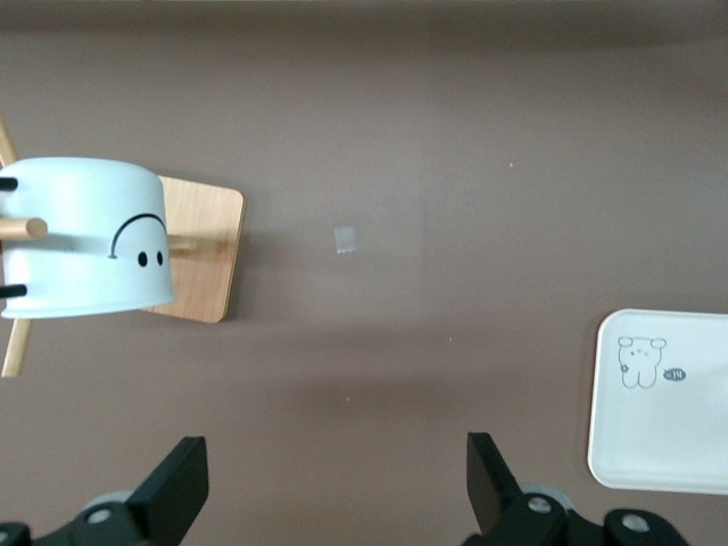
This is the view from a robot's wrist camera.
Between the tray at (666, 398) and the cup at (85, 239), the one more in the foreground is the cup.
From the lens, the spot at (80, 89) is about 20.6 inches away.
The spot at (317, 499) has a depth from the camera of 21.4 inches.
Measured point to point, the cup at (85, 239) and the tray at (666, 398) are 24.6 inches apart.
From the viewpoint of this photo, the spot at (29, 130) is 20.6 inches away.
